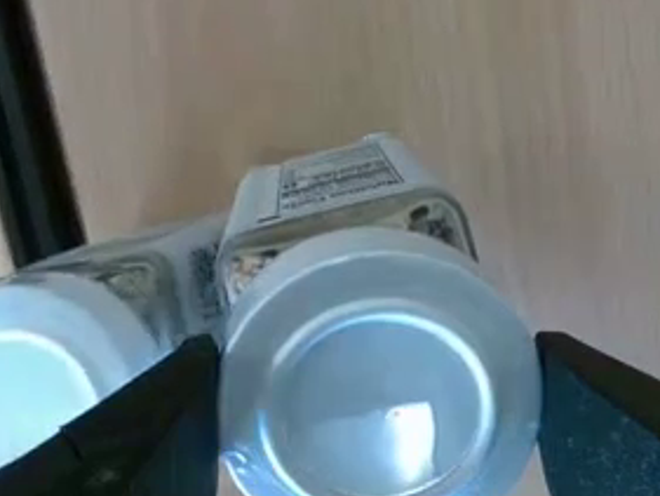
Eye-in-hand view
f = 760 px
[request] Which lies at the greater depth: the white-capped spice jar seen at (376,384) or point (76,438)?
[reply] white-capped spice jar seen at (376,384)
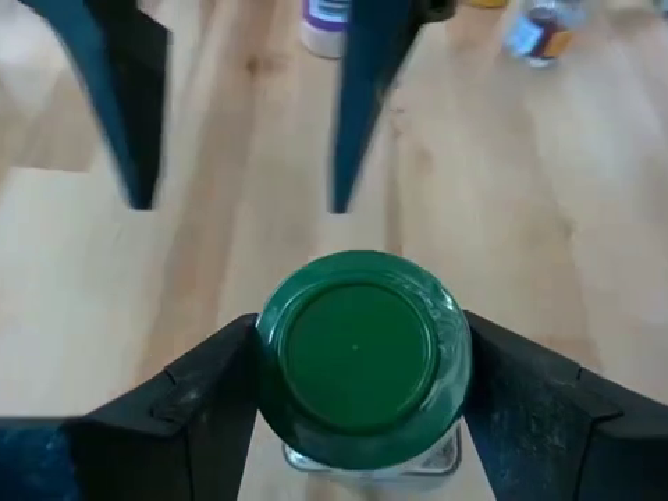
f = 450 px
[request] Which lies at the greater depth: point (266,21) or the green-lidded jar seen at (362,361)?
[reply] point (266,21)
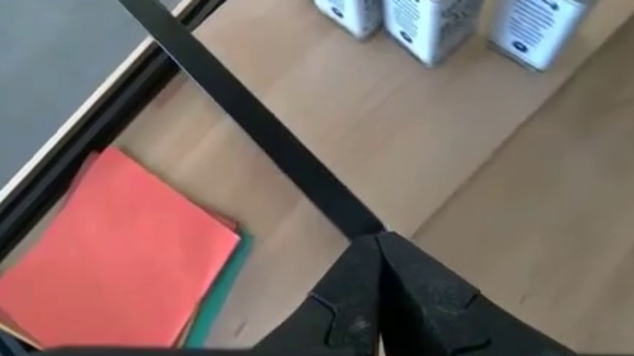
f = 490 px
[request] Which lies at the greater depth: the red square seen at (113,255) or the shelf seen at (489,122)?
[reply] red square
